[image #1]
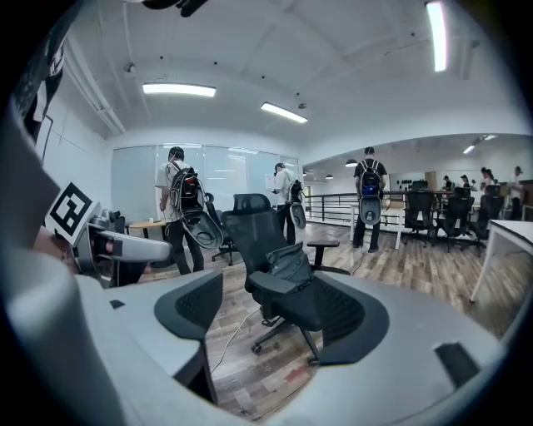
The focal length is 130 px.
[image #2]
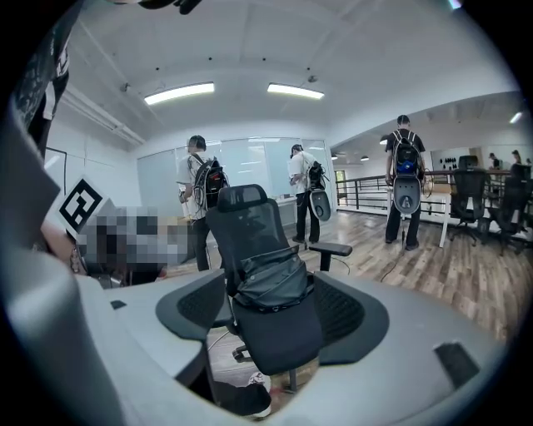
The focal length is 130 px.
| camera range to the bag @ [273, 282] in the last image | 55 cm |
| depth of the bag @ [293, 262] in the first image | 77 cm |
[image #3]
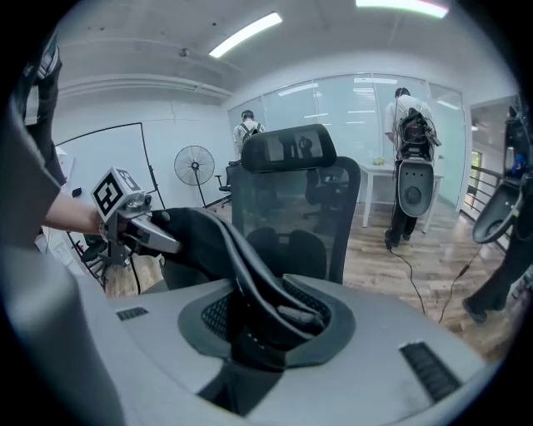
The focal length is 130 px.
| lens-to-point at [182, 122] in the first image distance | 241 cm |
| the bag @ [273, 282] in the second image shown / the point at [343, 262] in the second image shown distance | 129 cm |
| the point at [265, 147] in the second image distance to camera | 318 cm |
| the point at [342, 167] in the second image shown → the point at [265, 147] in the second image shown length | 292 cm |
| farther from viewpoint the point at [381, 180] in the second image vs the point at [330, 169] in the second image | The point at [330, 169] in the second image |
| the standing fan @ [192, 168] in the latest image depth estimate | 231 cm |
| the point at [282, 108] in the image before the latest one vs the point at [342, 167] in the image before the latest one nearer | The point at [282, 108] in the image before the latest one |
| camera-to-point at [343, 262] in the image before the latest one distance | 137 cm |
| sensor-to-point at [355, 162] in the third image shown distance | 38 cm |
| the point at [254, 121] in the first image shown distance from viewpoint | 341 cm |
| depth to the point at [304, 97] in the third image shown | 194 cm |
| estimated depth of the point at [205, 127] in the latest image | 265 cm |
